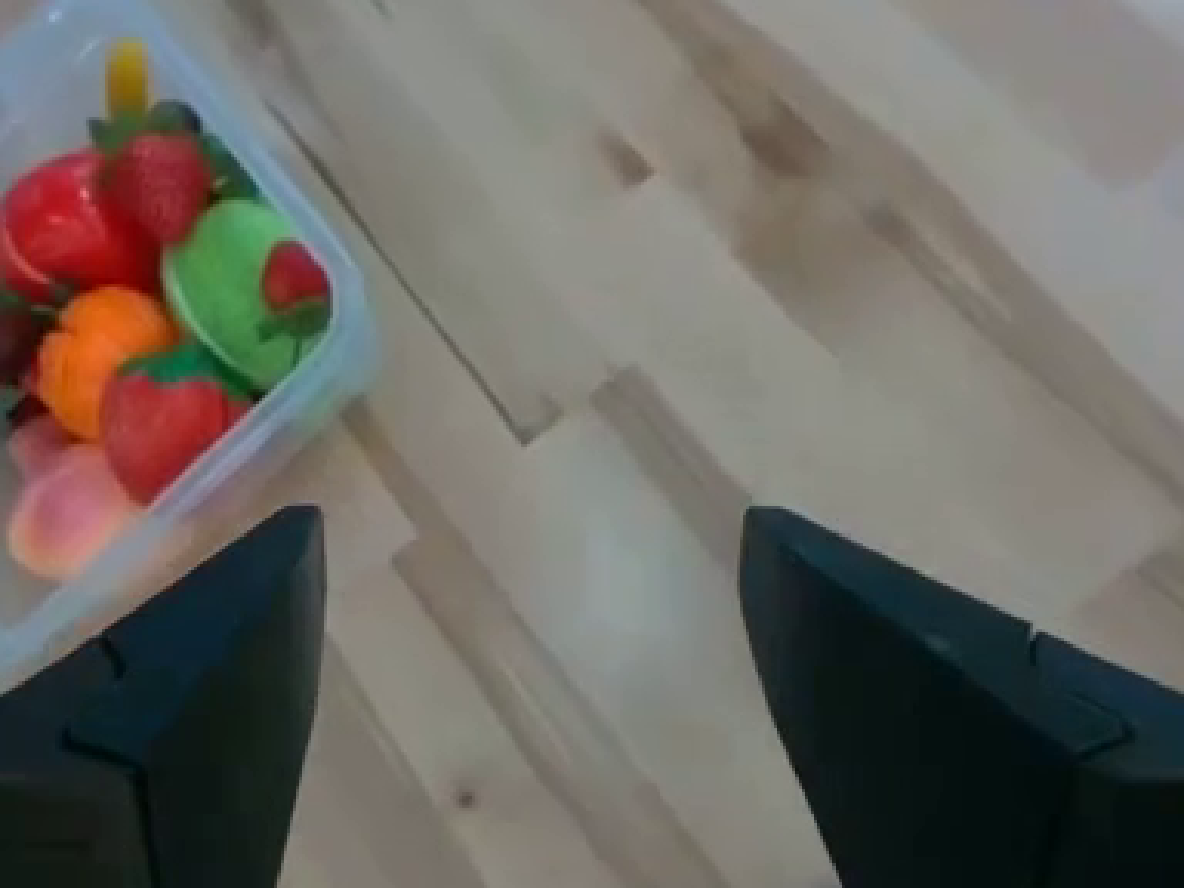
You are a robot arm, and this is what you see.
Measuring x from the photo's centre, increasing to the left, is the produce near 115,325's horizontal error negative or positive?
=> positive
With the least rotation, the arm should get the produce off the edge of the image. Should the camera yaw left or right?
=> right
Is the left half of the image free of the red strawberry near 155,168?
=> no
